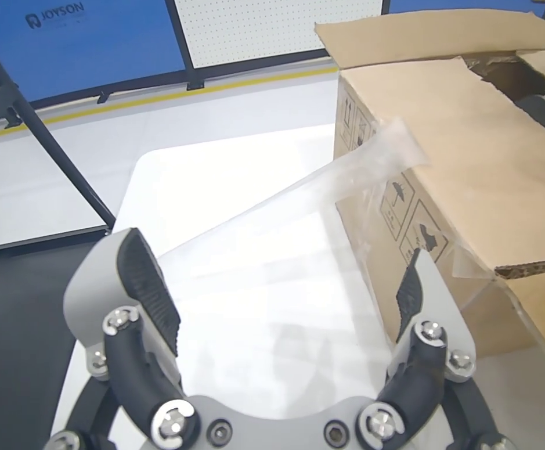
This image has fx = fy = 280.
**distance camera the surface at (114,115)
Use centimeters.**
205.7 cm

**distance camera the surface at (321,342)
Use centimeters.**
25.7 cm

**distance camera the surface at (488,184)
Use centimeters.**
15.1 cm

